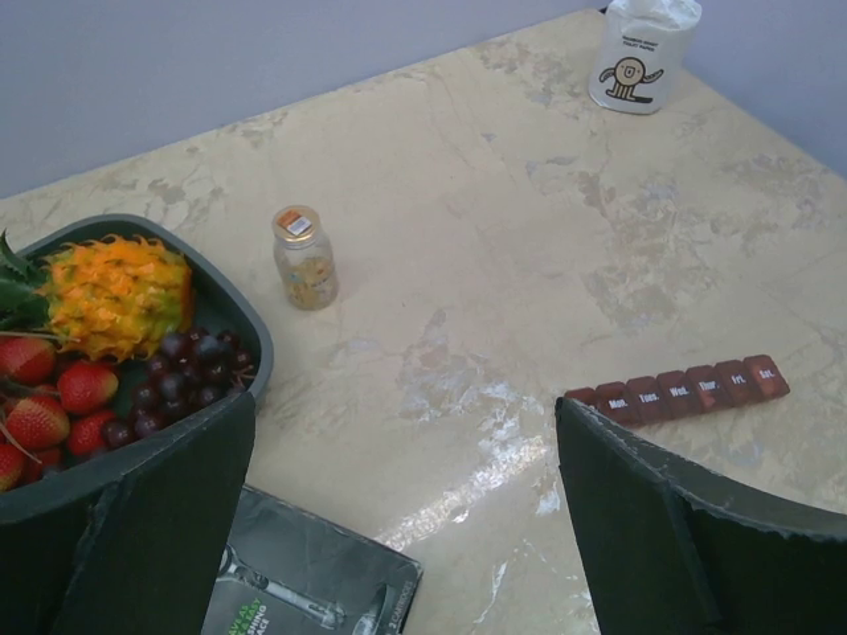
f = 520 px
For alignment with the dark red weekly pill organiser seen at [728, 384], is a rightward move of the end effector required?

Yes

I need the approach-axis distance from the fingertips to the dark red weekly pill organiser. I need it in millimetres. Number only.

172

